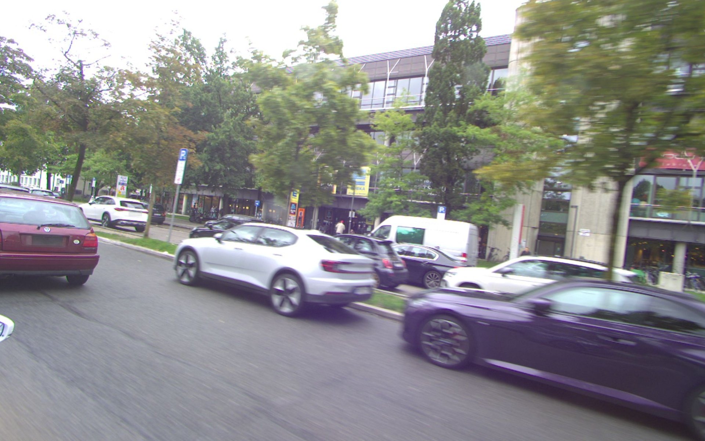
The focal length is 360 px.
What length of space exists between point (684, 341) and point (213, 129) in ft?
98.2

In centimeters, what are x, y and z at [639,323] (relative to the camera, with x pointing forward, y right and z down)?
(383, 301, 95)

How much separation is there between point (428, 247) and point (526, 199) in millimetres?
16806

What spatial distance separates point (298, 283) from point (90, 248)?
10.1 feet

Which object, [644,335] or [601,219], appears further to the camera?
[601,219]

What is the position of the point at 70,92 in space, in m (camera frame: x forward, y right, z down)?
(16.70, -13.08, -6.13)

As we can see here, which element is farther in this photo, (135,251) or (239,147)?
(239,147)

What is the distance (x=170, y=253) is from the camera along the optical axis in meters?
12.0

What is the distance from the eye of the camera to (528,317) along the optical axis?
425 cm

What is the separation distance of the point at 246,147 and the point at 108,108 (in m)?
14.2

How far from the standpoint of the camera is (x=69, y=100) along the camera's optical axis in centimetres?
1548

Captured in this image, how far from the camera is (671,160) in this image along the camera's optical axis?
234 inches

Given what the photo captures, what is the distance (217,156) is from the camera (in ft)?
96.9

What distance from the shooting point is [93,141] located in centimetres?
1686

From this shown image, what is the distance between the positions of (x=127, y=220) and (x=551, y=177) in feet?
62.1

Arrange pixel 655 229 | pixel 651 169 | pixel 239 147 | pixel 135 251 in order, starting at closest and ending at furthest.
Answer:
pixel 651 169, pixel 135 251, pixel 655 229, pixel 239 147

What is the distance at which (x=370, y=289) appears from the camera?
21.6 ft

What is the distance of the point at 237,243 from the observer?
702 cm

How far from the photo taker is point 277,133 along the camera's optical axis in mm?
9816

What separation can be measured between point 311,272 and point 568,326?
370cm

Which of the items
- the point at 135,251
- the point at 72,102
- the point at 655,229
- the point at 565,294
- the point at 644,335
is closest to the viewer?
the point at 644,335

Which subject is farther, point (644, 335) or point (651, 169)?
point (651, 169)

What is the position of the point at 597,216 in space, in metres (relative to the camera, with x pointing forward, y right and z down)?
(26.03, 17.53, -0.97)
